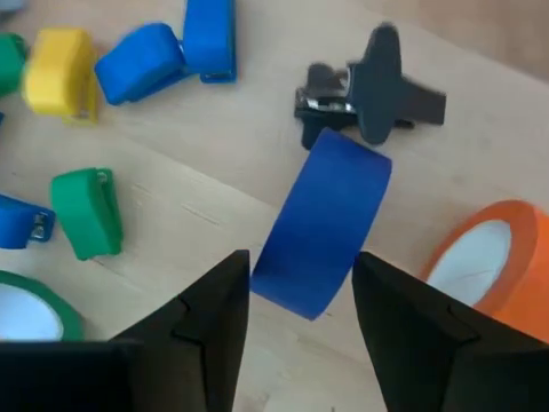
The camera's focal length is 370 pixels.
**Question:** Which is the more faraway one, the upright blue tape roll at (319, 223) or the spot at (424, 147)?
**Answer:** the spot at (424, 147)

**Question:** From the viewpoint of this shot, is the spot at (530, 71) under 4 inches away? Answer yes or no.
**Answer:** no

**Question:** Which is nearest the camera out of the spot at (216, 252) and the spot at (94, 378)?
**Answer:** the spot at (94, 378)

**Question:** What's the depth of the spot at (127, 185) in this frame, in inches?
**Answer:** ~6.6 inches

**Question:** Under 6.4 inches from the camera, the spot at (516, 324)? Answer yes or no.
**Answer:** yes

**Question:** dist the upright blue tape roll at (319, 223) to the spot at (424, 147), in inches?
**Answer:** ~3.3 inches

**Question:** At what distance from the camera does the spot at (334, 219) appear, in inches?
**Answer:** ~3.9 inches

